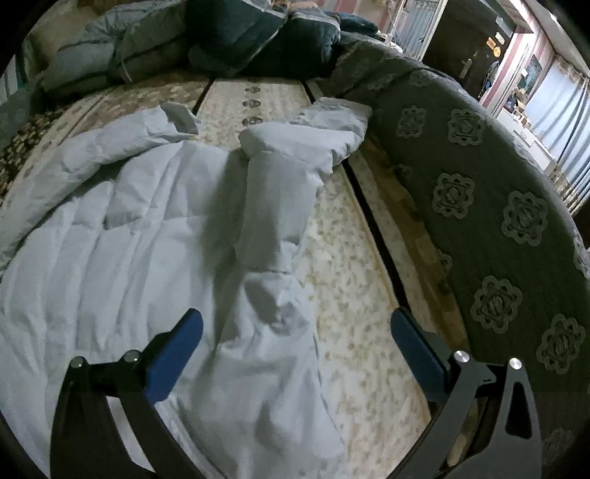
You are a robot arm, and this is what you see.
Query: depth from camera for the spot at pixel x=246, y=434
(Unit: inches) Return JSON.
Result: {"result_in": 5.0}
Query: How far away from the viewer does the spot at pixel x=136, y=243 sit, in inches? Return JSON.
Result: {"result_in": 8.0}
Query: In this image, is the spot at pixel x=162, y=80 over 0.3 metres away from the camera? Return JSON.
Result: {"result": true}
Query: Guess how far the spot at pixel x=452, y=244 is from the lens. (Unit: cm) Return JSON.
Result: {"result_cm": 28.3}
